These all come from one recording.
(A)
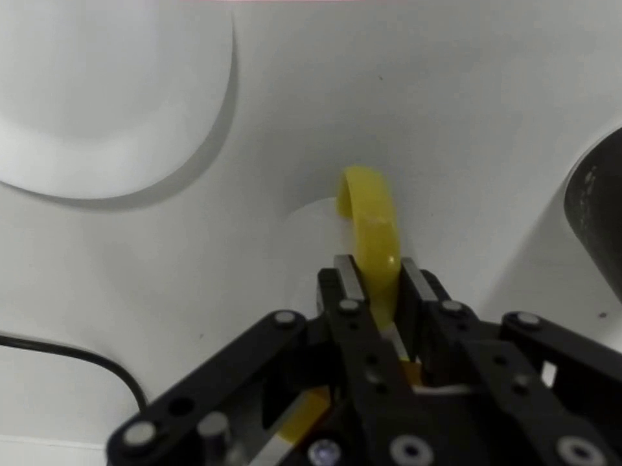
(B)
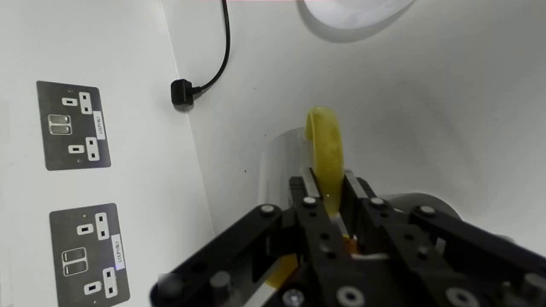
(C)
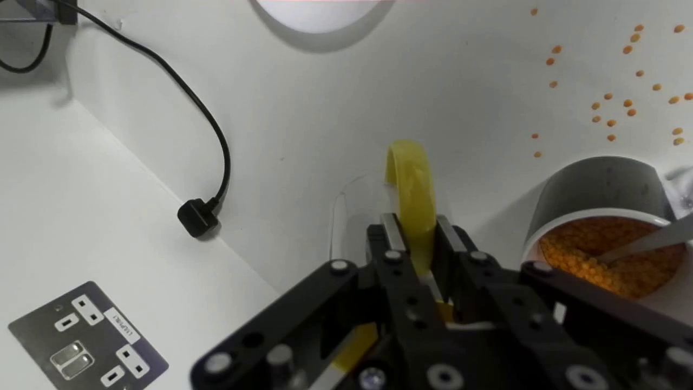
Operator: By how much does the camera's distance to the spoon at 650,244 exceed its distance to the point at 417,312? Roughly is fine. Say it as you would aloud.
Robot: Ten centimetres.
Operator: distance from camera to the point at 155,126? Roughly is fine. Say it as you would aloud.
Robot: Fifty-four centimetres.
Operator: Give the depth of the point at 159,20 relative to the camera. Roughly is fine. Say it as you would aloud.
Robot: Forty-six centimetres.
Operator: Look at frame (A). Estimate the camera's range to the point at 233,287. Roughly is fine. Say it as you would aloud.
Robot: Thirty-one centimetres.
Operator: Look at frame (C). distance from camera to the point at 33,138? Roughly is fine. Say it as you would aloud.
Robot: Fifty-five centimetres.
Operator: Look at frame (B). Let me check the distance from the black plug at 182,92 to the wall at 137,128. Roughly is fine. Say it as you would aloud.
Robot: Eleven centimetres.
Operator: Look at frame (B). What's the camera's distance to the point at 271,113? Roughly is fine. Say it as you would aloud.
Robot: Forty-five centimetres.
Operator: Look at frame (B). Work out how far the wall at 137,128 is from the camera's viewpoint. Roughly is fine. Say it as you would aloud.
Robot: Fifty-three centimetres.
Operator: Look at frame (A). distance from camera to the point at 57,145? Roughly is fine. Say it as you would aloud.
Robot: Twenty-four centimetres.
